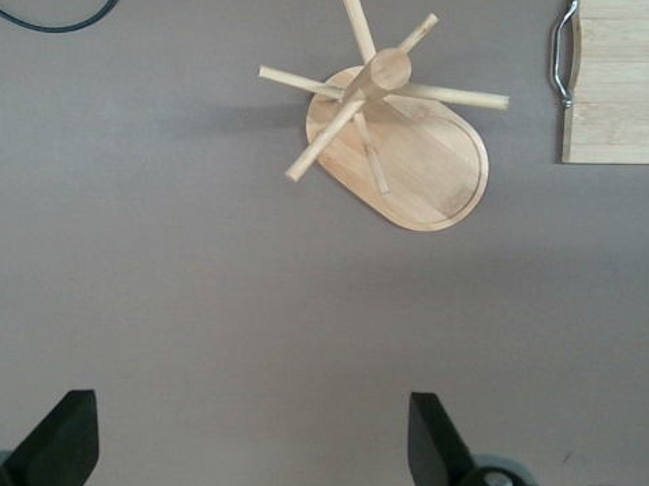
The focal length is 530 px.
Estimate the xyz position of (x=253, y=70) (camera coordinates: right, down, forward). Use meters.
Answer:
(-0.079, -0.191, 0.574)

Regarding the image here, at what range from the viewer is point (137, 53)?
1.845ft

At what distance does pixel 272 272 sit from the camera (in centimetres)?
61.2

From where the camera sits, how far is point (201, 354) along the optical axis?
622mm

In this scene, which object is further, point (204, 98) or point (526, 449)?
point (526, 449)

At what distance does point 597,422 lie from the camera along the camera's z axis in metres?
0.670

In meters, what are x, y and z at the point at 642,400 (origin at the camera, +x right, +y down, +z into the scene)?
(0.381, 0.189, 0.669)

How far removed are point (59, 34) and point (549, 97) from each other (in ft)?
1.802

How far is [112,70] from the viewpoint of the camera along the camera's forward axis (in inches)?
22.17

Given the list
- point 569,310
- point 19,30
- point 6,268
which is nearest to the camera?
point 19,30

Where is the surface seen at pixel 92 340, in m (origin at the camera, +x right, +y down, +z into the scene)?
(-0.275, 0.116, 0.610)

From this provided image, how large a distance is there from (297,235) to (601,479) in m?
0.483

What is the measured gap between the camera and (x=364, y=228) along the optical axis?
0.612 metres

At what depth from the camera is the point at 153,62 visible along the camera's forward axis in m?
0.565

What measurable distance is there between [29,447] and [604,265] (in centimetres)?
65.2

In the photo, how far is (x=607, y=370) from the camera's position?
2.165ft

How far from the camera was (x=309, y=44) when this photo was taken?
574mm

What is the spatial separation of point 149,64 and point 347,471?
1.749ft

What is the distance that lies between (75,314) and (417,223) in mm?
410

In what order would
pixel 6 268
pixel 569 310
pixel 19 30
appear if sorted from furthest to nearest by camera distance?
pixel 569 310 > pixel 6 268 > pixel 19 30

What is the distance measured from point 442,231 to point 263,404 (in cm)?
29.4
